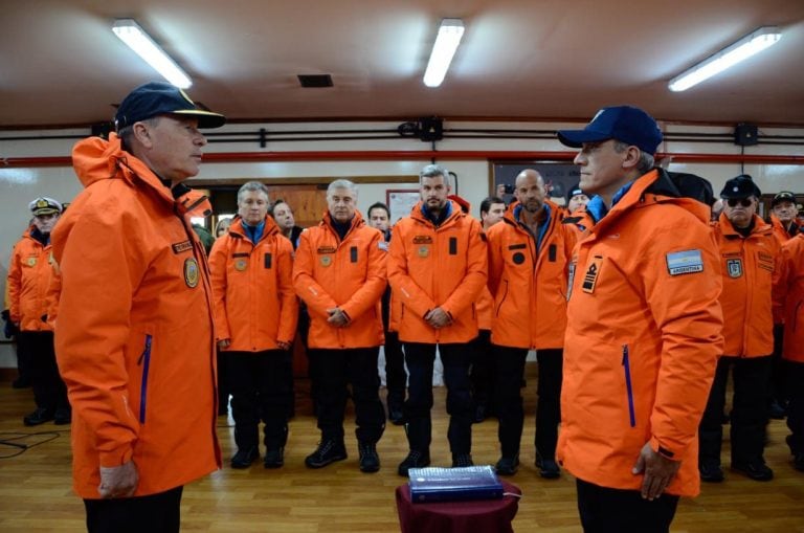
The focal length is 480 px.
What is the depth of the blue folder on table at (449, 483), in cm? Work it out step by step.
Edges: (408, 485), (501, 480)
Actual size ~ 32.3 cm
Size in pixels = sqrt((501 - 408)**2 + (485 - 480)**2) = 93 px
Distance from the camera = focal length * actual size / size in pixels = 480 * 32.3 / 93 = 166.7 cm
